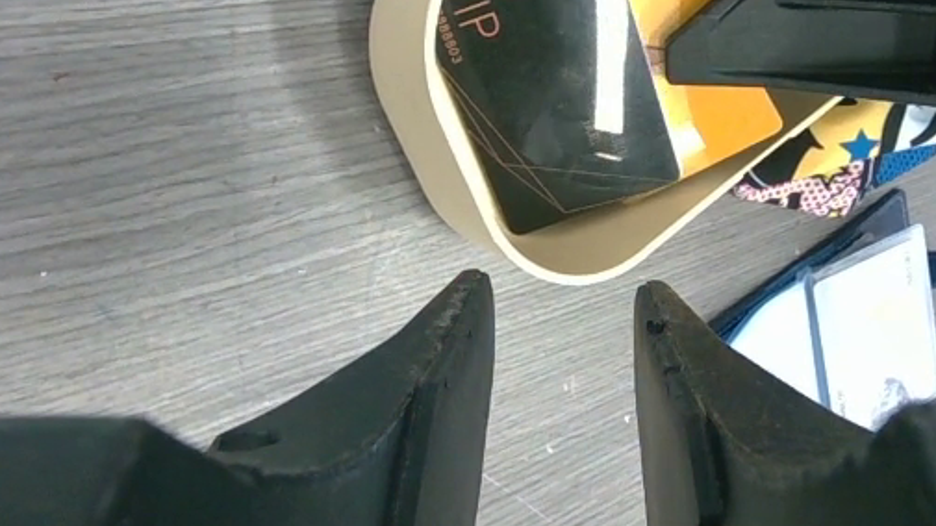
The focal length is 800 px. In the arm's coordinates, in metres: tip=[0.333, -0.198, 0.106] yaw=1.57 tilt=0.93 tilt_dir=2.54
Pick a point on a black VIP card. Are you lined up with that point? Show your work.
Black VIP card: at (542, 62)
Going straight down, the gripper lands at: (366, 219)
Gap right in the picture: about 0.041 m
Gap up in the picture: about 0.042 m
Picture right, in the arm's axes = (cos(yaw), sin(yaw)) = (cos(1.57), sin(1.57)) = (0.001, 1.000)
Picture up, in the arm's axes = (-sin(yaw), cos(yaw)) = (-1.000, 0.001)
Move = gap right * picture right + gap up * picture up = 0.041 * (0.001, 1.000) + 0.042 * (-1.000, 0.001) = (-0.042, 0.041) m
New position = tip + move = (0.333, -0.198) + (-0.042, 0.041) = (0.291, -0.157) m
Distance to move = sqrt((-0.042)^2 + 0.041^2) = 0.059 m
Lined up (within 0.02 m)? 0.059 >= 0.02, so no
